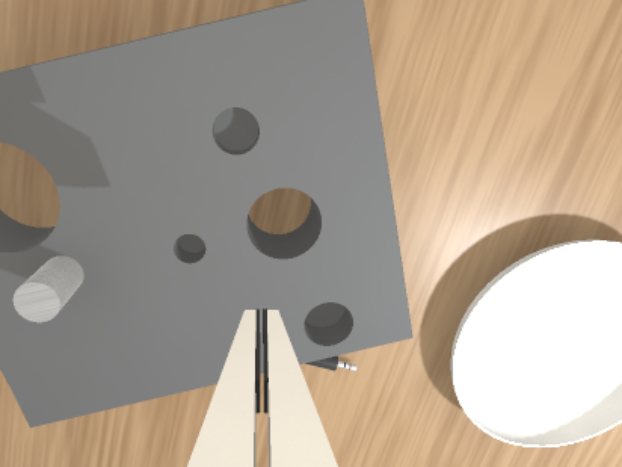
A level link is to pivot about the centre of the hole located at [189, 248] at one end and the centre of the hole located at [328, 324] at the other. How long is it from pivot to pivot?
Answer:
0.08 meters
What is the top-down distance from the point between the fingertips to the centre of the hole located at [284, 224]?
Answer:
0.02 meters
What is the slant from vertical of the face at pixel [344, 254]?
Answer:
90°
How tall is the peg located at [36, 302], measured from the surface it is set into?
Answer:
0.03 meters
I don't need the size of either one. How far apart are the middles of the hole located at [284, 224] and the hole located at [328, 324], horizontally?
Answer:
0.06 meters
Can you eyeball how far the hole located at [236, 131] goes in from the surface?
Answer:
0.01 meters
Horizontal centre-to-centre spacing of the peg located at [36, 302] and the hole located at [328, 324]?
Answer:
0.13 meters
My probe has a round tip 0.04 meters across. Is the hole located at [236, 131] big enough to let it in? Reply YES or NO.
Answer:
NO
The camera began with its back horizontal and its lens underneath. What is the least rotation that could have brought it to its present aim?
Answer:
23°
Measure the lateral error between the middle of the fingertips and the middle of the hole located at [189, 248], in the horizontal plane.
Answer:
0.03 meters
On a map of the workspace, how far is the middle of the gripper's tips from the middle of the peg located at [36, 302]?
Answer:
0.09 meters
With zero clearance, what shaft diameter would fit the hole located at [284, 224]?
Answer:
0.04 meters
